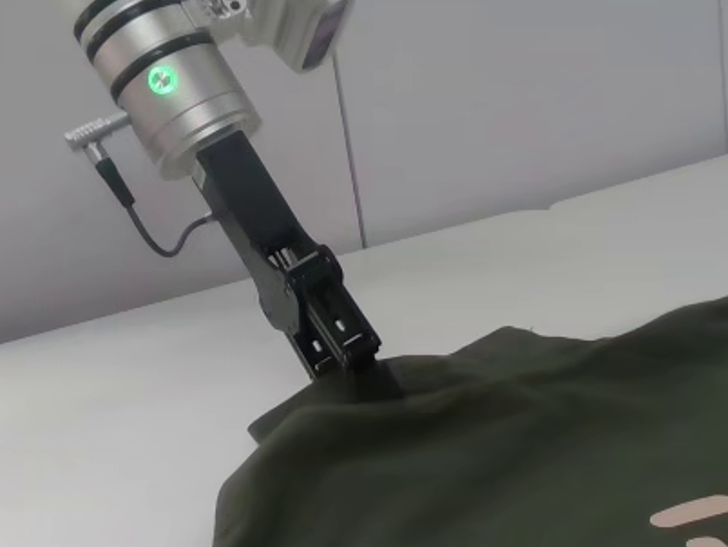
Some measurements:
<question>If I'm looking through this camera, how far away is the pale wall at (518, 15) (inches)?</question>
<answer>37.4 in</answer>
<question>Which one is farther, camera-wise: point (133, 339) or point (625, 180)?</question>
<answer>point (625, 180)</answer>
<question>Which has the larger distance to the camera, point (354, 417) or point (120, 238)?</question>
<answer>point (120, 238)</answer>
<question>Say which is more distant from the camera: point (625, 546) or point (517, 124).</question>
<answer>point (517, 124)</answer>
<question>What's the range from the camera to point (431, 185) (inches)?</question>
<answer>37.4 in</answer>
